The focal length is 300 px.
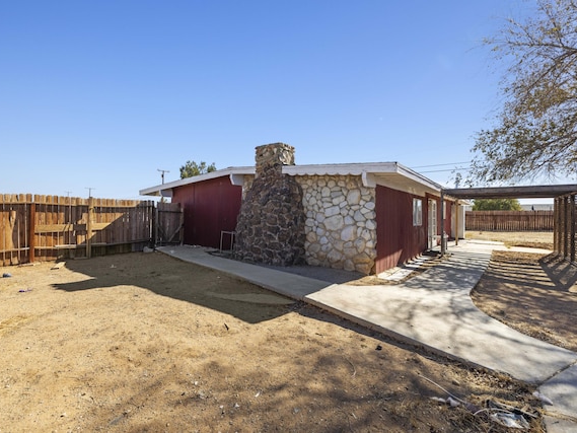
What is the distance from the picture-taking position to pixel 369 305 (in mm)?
4960

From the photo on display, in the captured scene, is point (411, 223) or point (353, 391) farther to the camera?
point (411, 223)

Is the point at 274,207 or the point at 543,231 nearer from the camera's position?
the point at 274,207

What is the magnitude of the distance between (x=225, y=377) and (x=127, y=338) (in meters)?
1.53

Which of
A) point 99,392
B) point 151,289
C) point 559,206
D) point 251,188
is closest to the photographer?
point 99,392

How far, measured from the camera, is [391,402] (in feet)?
8.54

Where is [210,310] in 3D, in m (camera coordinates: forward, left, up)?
(4.70, 1.24, -1.49)

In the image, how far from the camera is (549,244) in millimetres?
16236

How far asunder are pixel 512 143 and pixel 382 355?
9050 millimetres

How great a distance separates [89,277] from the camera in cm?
670

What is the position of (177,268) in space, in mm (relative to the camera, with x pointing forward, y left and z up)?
(7825, 2932, -1366)

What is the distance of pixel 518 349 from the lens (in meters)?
3.65

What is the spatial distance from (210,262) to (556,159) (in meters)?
10.3

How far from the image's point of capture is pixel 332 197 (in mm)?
7959

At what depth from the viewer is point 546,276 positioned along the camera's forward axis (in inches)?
333

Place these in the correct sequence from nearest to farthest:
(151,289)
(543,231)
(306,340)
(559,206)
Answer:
(306,340) → (151,289) → (559,206) → (543,231)

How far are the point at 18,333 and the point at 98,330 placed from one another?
933mm

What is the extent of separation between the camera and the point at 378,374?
3.06 meters

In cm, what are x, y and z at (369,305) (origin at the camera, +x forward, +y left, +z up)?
(496, -131, -146)

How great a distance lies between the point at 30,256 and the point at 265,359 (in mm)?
8214

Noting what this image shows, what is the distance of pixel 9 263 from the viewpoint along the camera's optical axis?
759cm

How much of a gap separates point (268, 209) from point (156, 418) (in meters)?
6.35

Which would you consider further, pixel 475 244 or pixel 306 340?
pixel 475 244
